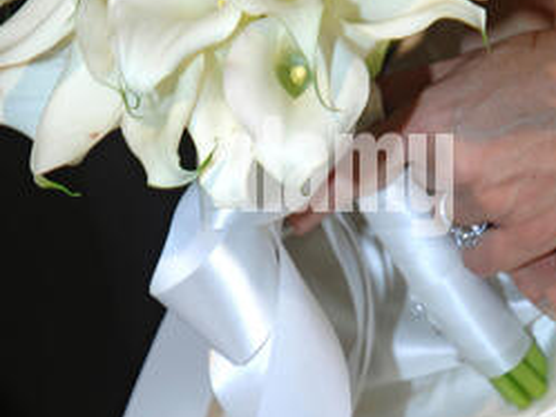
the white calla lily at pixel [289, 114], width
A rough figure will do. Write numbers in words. seven centimetres
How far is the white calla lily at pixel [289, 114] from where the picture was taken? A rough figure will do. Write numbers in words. seventy-eight centimetres
